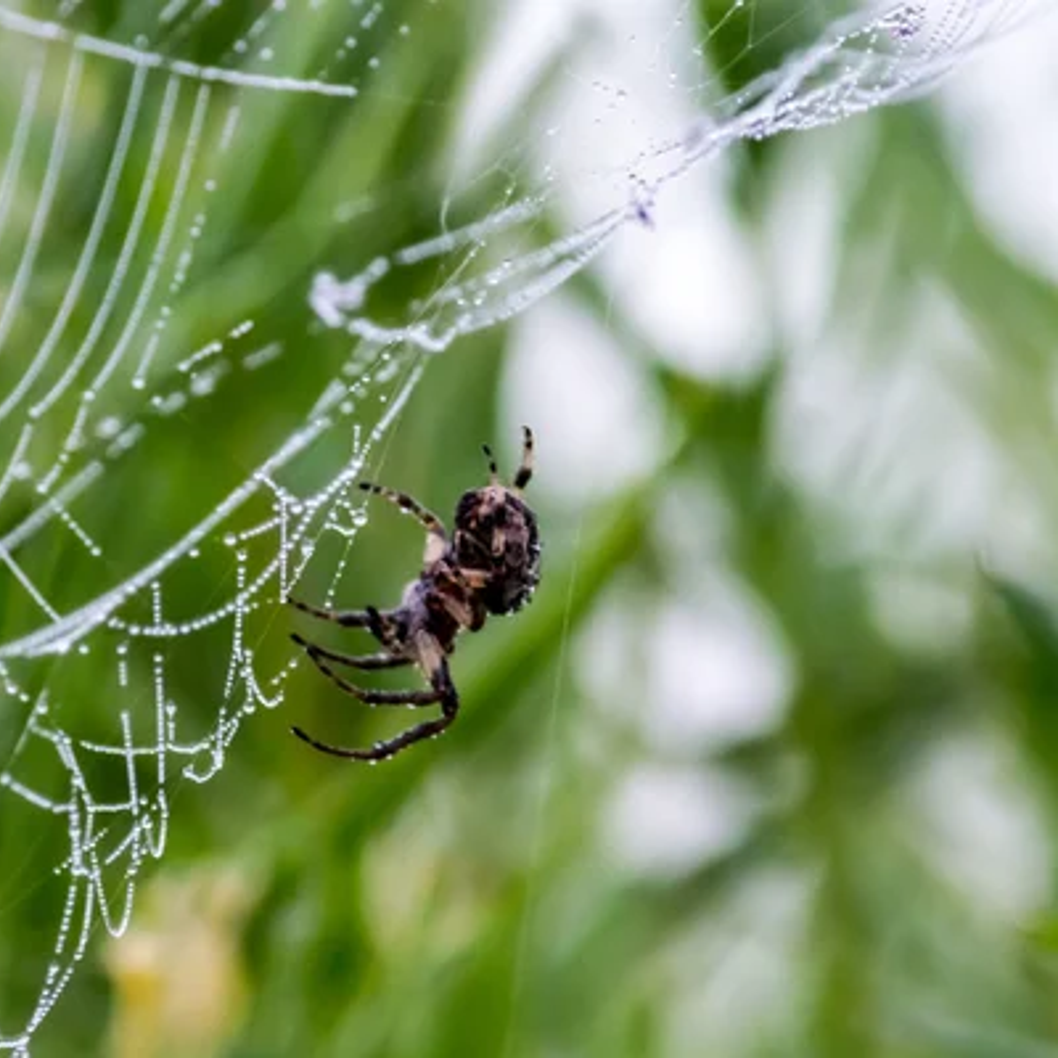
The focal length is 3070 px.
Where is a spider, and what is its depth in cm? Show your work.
Pixel: (440, 601)
Opposite edges: (331, 755), (532, 435)
Size in the image = √((532 - 331)² + (755 - 435)²) = 378 px
True size ≈ 1.8 cm
Depth = focal length · true size / size in the image = 3070 · 1.8 / 378 = 14.6 cm
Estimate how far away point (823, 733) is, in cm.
17.8
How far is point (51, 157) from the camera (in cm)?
18.1
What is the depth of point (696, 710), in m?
0.18
